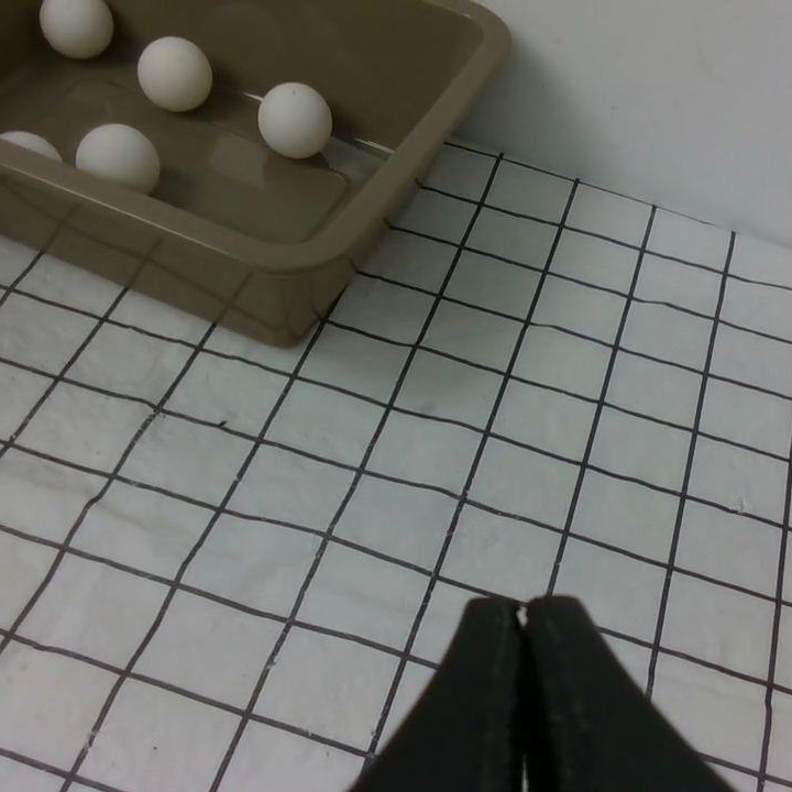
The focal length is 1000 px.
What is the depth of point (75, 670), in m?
0.368
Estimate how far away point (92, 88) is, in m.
0.572
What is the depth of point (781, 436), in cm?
48.9
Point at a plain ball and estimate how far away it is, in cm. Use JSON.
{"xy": [173, 67], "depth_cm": 54.4}
